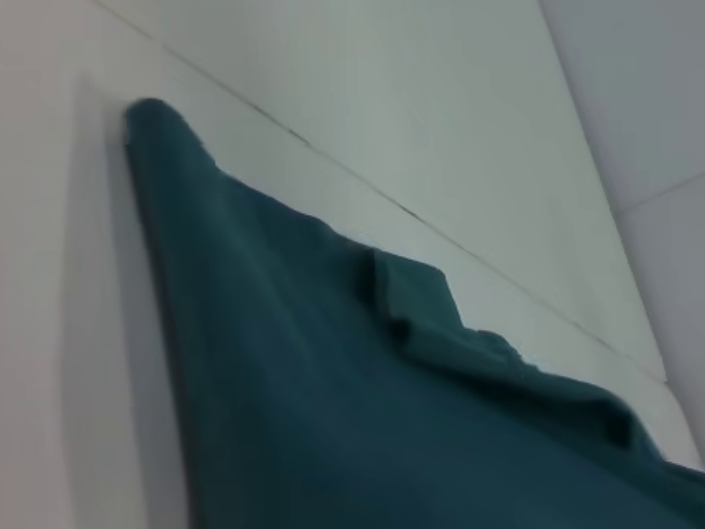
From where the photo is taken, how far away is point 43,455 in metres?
0.286

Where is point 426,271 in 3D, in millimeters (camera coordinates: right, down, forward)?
(39, 4, 530)

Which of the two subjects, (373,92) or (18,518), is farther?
(373,92)

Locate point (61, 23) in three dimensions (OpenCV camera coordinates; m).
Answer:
(-0.110, -0.091, 0.379)

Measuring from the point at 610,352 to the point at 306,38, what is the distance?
0.395 meters

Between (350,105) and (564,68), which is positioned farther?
(564,68)

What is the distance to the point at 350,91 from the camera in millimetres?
587

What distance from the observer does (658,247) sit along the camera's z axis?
98.7 centimetres

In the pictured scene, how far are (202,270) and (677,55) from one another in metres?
0.797

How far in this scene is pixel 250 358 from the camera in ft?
1.135

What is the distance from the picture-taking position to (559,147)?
959 millimetres

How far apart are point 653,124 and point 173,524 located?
2.696 feet

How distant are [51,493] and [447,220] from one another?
0.386 metres

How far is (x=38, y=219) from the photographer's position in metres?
0.323

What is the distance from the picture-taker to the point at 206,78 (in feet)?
1.477

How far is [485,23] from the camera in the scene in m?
0.918

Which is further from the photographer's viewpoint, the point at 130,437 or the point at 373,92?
the point at 373,92

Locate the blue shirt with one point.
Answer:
(424, 485)
